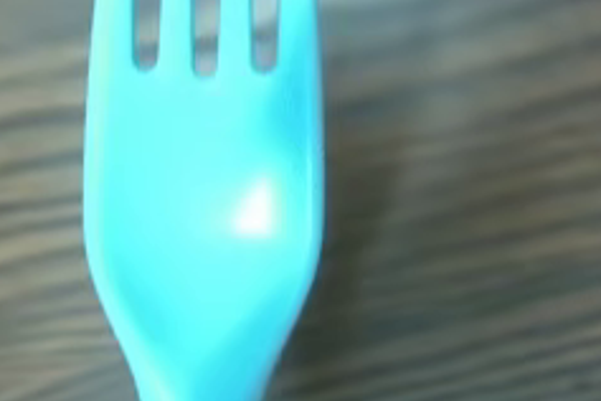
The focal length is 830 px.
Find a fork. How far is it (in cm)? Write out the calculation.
Location: (204, 145)
Edge pixels: (87, 255), (318, 255)
Span in pixels = 318 - 87 = 231 px
True span ≈ 2.7 cm
Depth = focal length × true span / span in pixels = 830 × 2.7 / 231 = 9.7 cm
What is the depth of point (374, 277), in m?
0.169
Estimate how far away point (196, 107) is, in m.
0.096
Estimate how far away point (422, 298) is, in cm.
16.8
